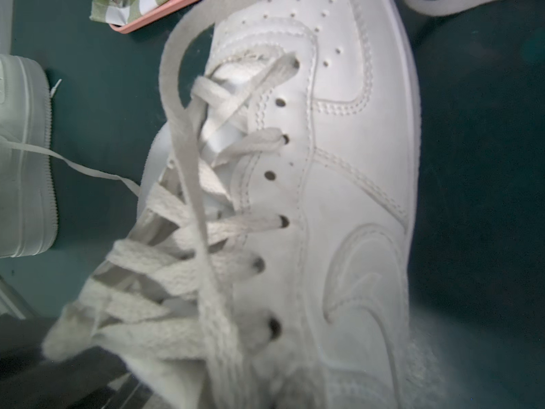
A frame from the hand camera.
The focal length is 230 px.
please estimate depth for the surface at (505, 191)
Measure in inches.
The distance between the lens and the surface at (505, 191) is 4.7in.

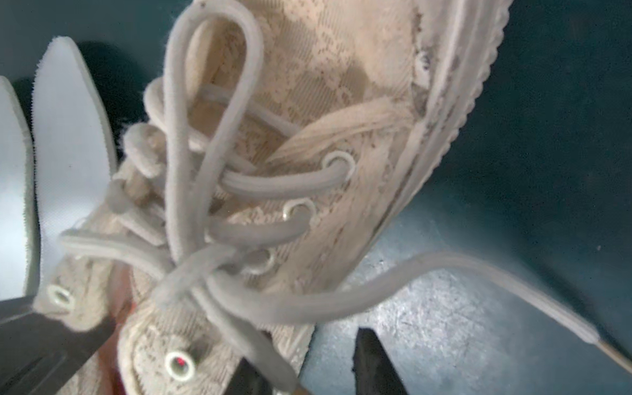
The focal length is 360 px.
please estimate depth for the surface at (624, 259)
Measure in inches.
The distance between the lens and the surface at (624, 259) is 4.9in.

